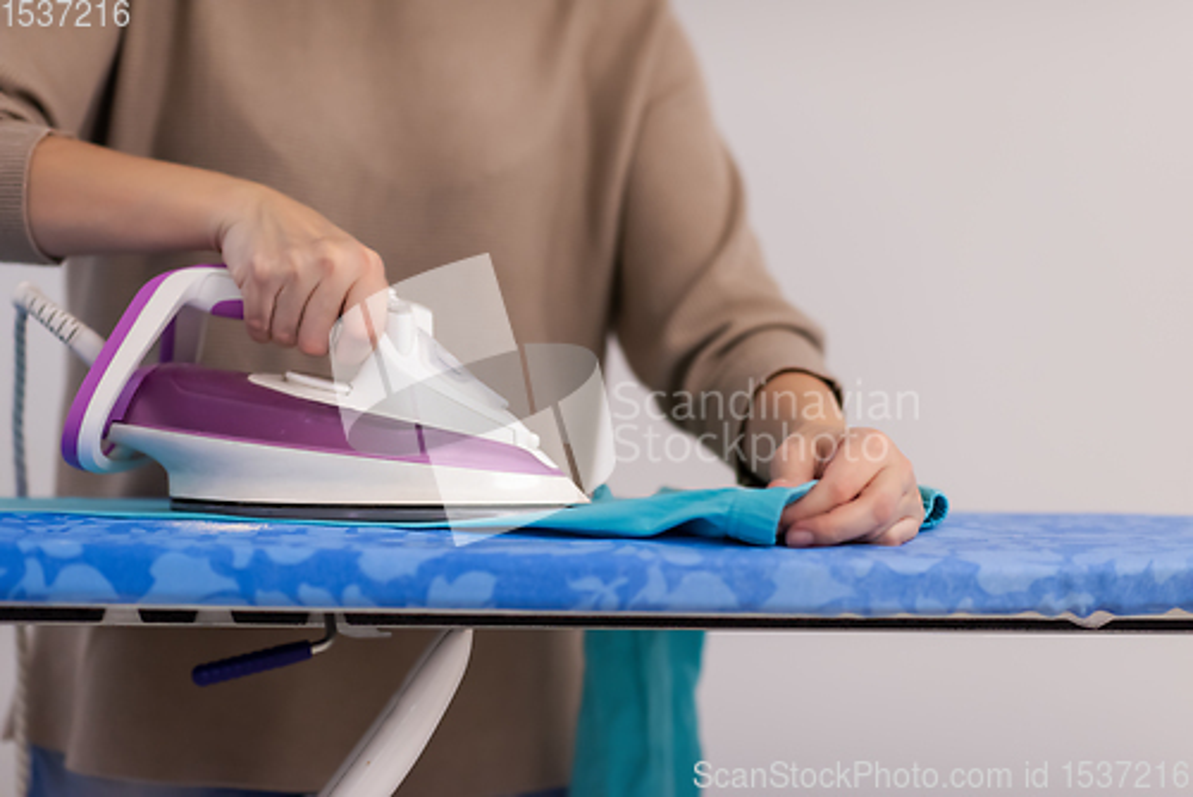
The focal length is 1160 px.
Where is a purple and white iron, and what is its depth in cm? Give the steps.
Pixel: (301, 421)
Edge pixels: (87, 382), (573, 483)
Apparent span = sqrt((573 - 87)**2 + (483 - 382)**2) = 496 px
True span ~ 27.0 cm
Distance = focal length * true span / apparent span = 1160 * 27.0 / 496 = 63.1 cm
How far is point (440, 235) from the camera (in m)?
0.845
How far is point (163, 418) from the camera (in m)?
0.645
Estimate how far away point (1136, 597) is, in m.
0.517
